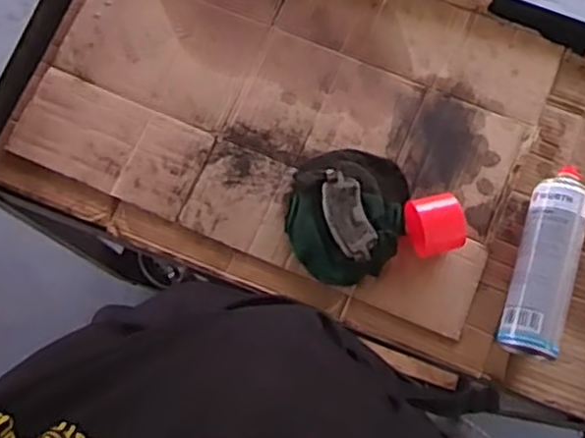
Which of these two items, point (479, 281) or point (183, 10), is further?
point (183, 10)

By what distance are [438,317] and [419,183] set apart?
0.530 feet

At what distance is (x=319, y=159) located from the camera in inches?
33.30

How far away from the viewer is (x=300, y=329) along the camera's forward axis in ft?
2.025

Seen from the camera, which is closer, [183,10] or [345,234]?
[345,234]

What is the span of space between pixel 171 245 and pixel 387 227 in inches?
9.90

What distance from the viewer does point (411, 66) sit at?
0.871 metres

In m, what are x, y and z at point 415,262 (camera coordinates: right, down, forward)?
(0.140, 0.050, 0.804)

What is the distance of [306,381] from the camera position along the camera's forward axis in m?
0.461

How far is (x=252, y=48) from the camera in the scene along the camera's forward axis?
88.6 cm

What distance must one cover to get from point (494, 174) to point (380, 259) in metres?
0.176

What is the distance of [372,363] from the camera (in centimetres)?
70.6

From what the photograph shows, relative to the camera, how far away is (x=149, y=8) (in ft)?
2.938

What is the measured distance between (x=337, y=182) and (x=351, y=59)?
0.561ft

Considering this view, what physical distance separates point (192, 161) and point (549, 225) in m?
0.418

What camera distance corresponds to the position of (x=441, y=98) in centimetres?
86.3

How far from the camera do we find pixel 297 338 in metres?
0.582

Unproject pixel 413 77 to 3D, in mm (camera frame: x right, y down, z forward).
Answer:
(149, -175, 870)

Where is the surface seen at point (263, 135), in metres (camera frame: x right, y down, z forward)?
(-0.036, -0.102, 0.858)

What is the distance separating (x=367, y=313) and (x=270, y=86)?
0.985ft
